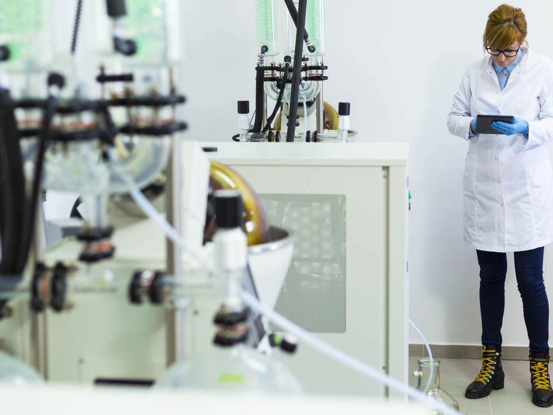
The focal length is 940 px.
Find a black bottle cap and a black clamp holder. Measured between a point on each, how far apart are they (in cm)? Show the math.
Black bottle cap: at (228, 209), depth ≈ 155.6 cm
Black clamp holder: at (49, 287), depth ≈ 159.5 cm
Gap across the image ≈ 33.3 cm
Depth gap = 159.5 - 155.6 = 3.9 cm
Straight-line distance = sqrt(gap across the image^2 + depth gap^2) = sqrt(33.3^2 + 3.9^2) = 33.5 cm
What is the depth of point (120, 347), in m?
1.84
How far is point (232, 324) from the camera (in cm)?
153.8
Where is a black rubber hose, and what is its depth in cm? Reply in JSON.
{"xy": [36, 186], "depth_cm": 158.1}
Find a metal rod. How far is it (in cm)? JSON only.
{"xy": [174, 249], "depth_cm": 170.6}
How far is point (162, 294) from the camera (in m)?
1.61
